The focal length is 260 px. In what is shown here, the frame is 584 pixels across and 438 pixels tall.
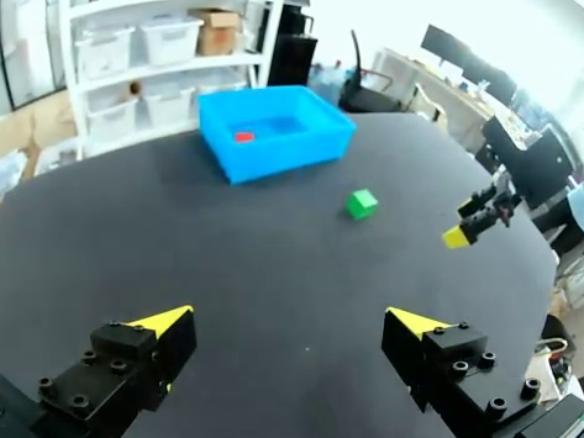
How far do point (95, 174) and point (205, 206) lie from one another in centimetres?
20.0

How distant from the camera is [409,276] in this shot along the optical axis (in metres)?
0.328

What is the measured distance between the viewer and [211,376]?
20.4 cm

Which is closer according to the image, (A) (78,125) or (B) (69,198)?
(B) (69,198)

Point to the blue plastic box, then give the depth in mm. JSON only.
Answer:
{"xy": [290, 149], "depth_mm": 381}

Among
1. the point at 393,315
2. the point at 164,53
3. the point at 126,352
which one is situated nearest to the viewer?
the point at 126,352

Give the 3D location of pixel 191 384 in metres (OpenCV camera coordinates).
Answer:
(-0.092, 0.155, 0.194)

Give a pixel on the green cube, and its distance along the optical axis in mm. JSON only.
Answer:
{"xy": [361, 204], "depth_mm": 362}

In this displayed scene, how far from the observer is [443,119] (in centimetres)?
135.7

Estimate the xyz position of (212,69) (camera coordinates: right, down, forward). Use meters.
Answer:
(-0.517, -0.980, 1.453)

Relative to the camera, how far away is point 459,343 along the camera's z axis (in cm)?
6.3

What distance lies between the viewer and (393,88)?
8.379 ft

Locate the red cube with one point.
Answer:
(243, 137)

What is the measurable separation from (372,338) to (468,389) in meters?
0.237

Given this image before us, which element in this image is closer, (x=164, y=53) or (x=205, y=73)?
(x=164, y=53)

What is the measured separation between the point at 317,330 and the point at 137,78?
4.697 ft

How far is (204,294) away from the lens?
0.256 metres

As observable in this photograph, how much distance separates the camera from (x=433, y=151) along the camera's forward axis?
24.29 inches

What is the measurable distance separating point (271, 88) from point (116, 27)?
115.3 centimetres

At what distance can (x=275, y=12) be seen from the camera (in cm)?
110.7
